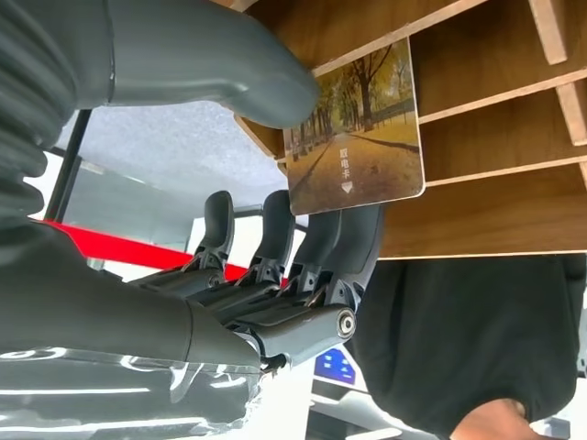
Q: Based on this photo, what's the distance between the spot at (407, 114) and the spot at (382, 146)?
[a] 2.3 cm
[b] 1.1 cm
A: b
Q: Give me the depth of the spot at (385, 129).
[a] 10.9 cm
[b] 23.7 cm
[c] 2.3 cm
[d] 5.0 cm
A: a
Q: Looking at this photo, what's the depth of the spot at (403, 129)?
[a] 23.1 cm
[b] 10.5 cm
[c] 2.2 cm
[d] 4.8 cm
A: b
